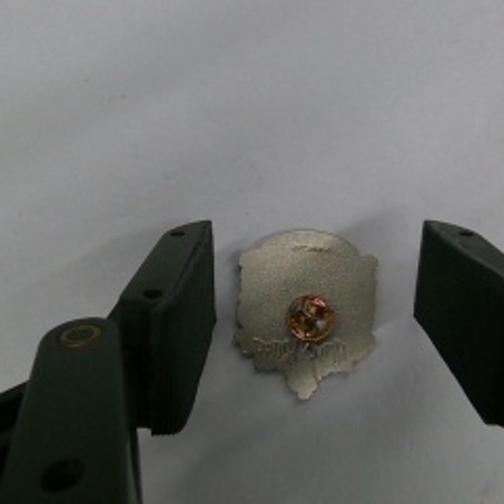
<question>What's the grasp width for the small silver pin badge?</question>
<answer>I'd say 3.4 centimeters.</answer>
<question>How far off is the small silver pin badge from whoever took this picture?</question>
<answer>About 11.2 centimeters from the camera.</answer>
